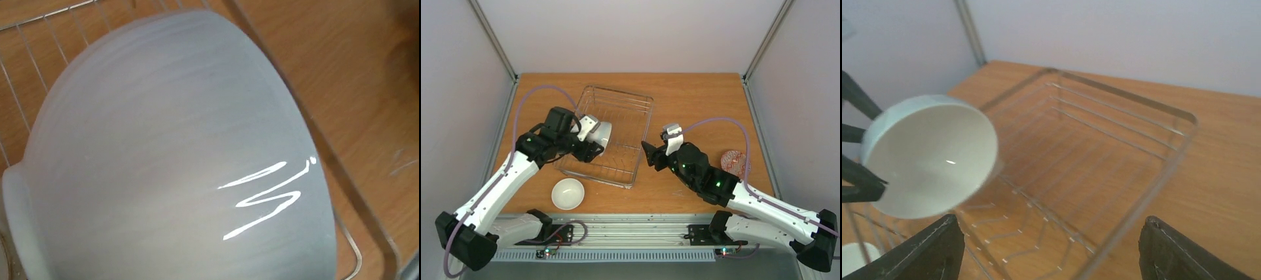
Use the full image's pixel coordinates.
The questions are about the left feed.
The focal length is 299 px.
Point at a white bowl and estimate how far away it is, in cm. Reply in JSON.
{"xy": [175, 180], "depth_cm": 6.0}
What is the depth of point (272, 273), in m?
0.06
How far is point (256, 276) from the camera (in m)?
0.06
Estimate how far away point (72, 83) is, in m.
0.07
